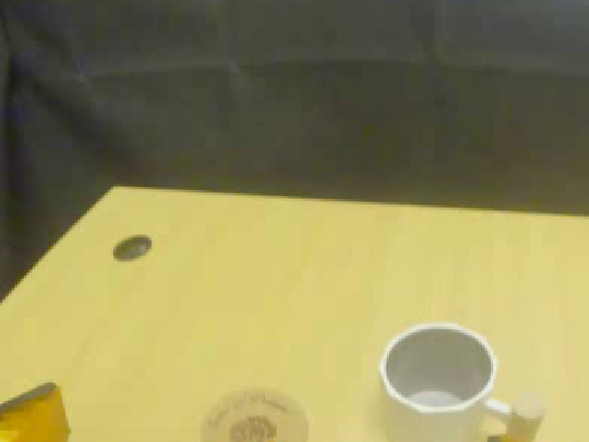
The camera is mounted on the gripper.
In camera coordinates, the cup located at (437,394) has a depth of 357 millimetres.
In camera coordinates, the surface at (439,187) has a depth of 700 millimetres.
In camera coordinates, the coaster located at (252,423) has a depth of 387 millimetres.
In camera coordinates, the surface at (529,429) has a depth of 282 millimetres.
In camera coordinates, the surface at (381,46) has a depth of 628 millimetres.
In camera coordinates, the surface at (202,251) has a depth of 614 millimetres.
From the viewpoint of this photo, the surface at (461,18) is 560 millimetres away.
